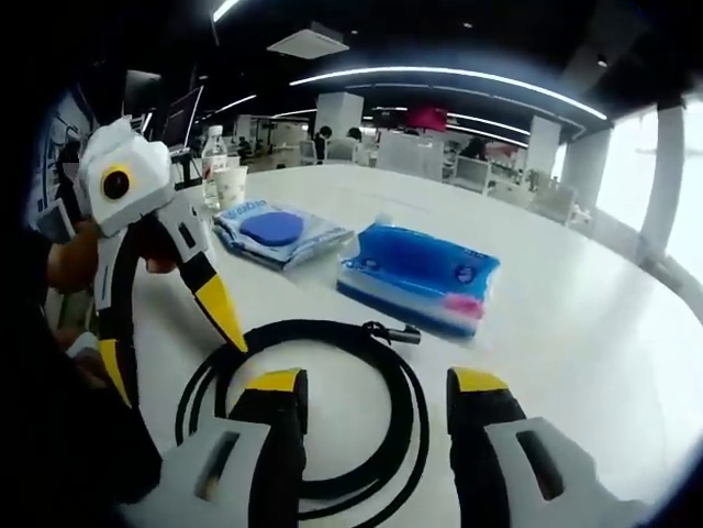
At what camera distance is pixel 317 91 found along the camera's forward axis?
156.48 inches

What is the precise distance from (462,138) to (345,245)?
5057 millimetres

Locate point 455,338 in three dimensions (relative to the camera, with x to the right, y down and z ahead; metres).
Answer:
(0.068, 0.059, 0.181)

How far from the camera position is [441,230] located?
40.6 centimetres

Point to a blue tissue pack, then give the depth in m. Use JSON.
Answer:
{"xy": [416, 275], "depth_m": 0.203}

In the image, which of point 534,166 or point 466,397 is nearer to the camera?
point 466,397

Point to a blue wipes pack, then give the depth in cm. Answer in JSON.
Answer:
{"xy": [272, 233], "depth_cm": 27.5}

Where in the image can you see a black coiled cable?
(319,413)

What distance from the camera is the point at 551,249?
0.435m

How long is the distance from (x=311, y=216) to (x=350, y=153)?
9.708 ft

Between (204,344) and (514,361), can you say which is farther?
(514,361)

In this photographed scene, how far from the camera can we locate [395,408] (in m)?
0.123

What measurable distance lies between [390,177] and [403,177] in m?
0.077

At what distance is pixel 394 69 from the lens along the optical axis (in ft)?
9.970

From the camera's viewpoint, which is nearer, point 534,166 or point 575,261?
point 575,261

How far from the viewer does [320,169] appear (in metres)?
0.943

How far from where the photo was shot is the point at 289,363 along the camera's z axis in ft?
0.466

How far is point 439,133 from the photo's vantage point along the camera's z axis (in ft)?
9.777

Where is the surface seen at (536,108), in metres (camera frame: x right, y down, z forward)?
(3.414, -3.349, 3.121)

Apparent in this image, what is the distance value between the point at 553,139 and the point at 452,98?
2576mm
